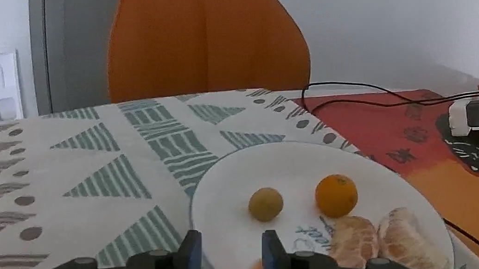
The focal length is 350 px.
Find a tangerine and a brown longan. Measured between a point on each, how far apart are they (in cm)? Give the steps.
Tangerine: pixel (335, 195), depth ≈ 27.8 cm
Brown longan: pixel (265, 203), depth ≈ 26.9 cm
Difference across the image ≈ 6.0 cm
Depth difference = 27.8 − 26.9 = 0.9 cm
Total distance = √(difference across the image² + depth difference²) = √(6.0² + 0.9²) = 6.1 cm
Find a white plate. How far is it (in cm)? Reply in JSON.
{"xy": [237, 181], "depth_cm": 28.3}
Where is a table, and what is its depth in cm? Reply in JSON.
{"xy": [19, 181], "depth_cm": 27.9}
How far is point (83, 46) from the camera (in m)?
1.429
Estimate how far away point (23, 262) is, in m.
0.208
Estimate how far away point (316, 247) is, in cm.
25.9
